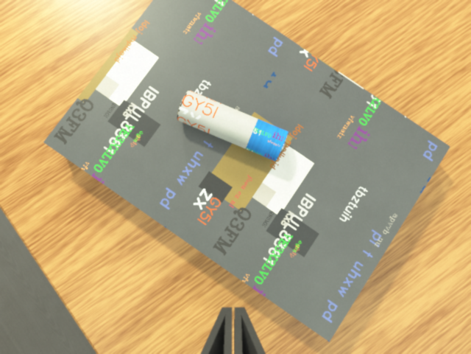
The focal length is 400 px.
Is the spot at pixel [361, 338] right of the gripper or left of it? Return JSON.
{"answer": "right"}

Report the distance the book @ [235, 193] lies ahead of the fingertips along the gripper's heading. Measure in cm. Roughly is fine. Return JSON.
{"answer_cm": 13}

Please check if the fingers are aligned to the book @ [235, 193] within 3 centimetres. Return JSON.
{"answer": true}

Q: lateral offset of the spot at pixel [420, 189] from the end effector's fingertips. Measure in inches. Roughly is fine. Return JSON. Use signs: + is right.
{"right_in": 5}

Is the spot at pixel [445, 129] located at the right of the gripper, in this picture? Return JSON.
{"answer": true}

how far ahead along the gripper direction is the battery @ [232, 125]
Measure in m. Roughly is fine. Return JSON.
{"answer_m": 0.12}

